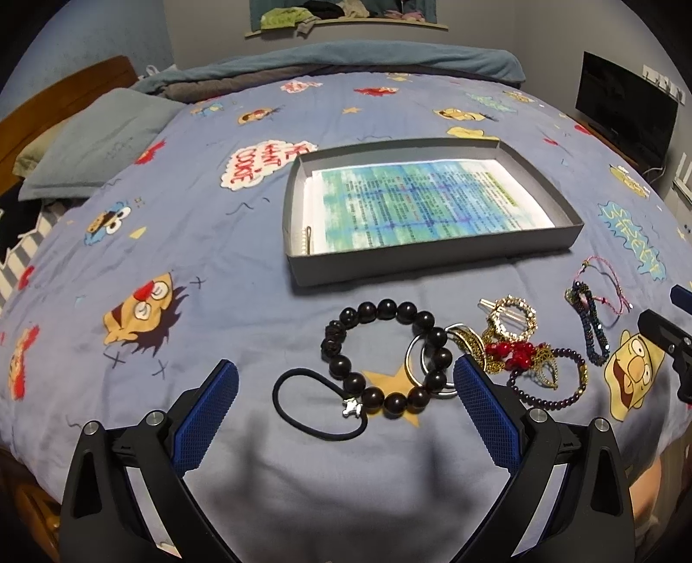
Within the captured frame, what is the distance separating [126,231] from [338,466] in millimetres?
418

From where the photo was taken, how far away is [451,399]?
155mm

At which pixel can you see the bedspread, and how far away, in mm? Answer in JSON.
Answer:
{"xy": [173, 242], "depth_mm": 272}

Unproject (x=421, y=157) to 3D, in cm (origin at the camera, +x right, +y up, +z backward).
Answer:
(10.2, 17.3, -32.0)

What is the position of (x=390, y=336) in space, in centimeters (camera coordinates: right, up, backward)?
(3.1, -3.6, -18.5)

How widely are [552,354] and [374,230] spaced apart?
0.631 feet

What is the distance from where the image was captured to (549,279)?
0.193 metres

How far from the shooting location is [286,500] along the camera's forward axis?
0.121 m

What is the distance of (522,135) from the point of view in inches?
15.75

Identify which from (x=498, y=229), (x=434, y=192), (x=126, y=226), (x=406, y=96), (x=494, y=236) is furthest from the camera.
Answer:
(x=406, y=96)

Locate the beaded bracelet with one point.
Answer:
(385, 359)

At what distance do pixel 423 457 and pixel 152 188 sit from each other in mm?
540

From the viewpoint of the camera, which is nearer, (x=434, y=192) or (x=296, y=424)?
(x=296, y=424)

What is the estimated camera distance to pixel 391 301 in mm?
193

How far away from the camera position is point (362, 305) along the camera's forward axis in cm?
19.4

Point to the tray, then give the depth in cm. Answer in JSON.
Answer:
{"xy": [433, 260], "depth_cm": 20.6}

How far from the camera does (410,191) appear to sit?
0.942 feet

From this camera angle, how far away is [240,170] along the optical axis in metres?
0.357

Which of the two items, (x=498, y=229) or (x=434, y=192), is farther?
(x=434, y=192)

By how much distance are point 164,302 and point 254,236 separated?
116mm
